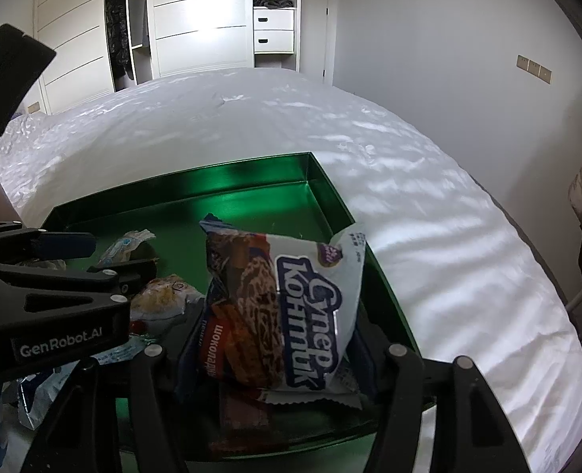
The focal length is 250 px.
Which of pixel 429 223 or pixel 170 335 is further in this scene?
pixel 429 223

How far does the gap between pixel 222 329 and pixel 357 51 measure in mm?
3118

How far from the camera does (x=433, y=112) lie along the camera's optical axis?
1497 mm

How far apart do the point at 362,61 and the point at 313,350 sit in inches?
117.68

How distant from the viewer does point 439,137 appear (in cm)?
151.5

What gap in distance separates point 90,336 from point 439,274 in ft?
0.66

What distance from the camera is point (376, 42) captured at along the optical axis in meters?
1.81

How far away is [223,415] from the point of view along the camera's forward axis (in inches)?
3.32

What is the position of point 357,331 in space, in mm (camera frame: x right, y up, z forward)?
(25, -35, 85)

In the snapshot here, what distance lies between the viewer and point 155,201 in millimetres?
213

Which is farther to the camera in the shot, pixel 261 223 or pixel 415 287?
pixel 261 223

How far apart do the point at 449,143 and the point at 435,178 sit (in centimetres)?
166.1

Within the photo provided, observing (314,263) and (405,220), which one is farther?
(405,220)

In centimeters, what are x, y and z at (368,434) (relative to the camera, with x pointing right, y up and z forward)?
(3.1, -7.4, 6.7)

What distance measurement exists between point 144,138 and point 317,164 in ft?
0.98

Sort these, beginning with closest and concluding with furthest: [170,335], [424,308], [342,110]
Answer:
[170,335] → [424,308] → [342,110]

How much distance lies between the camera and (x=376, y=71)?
198.9cm

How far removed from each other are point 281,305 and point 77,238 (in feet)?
0.51

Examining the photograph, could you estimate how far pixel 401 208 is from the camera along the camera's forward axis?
0.679 ft

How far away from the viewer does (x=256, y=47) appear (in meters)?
1.45

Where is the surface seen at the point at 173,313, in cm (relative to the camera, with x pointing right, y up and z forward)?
(-6.3, -4.2, 11.7)

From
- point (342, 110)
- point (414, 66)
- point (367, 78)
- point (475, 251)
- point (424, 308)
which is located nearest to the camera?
point (424, 308)

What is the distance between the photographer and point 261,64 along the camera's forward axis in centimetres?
168.9
